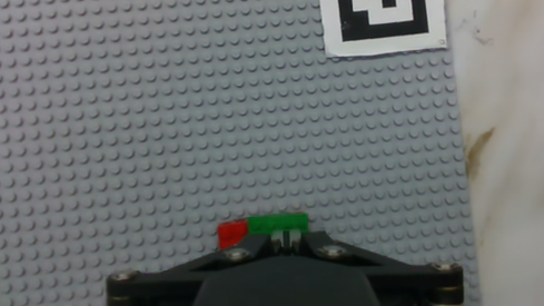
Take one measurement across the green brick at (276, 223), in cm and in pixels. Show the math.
True span ≈ 3.2 cm
Opposite edges: (248, 225), (307, 222)
Span in the image = √((307 - 248)² + (225 - 222)²) = 59 px
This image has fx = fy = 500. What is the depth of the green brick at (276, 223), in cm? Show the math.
Depth = focal length × true span / span in the image = 500 × 3.2 / 59 = 27.1 cm
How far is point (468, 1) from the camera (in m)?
0.29
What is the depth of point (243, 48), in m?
0.28
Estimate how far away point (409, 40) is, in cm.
28.7
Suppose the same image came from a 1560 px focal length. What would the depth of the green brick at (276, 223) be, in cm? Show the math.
Depth = focal length × true span / span in the image = 1560 × 3.2 / 59 = 84.6 cm
